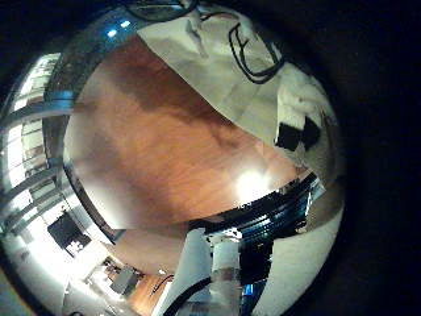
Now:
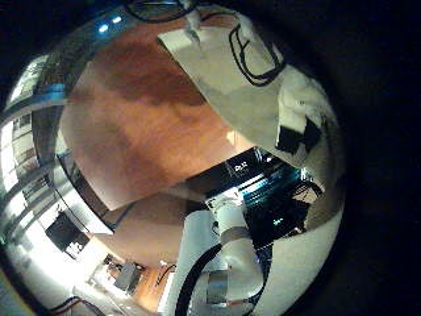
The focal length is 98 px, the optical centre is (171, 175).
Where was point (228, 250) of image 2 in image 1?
[214, 287]
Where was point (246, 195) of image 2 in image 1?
[245, 233]
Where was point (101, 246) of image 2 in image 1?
[102, 248]
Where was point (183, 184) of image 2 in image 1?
hidden
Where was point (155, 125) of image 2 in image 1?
[153, 168]
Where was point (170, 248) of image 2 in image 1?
[170, 259]
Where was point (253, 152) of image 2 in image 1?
hidden
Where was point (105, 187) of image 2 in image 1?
[107, 210]
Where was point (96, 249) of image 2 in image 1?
[97, 250]
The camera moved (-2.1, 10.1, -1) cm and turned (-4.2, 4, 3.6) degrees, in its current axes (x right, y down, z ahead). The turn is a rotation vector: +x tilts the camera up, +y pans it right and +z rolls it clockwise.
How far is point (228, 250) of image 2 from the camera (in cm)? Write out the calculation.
In image 1: (214, 287)
Lens distortion: too large to triangulate
Depth by eye ≈ 19.1 cm
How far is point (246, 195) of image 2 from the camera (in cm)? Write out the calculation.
In image 1: (245, 233)
Lens distortion: too large to triangulate
Depth by eye ≈ 31.9 cm
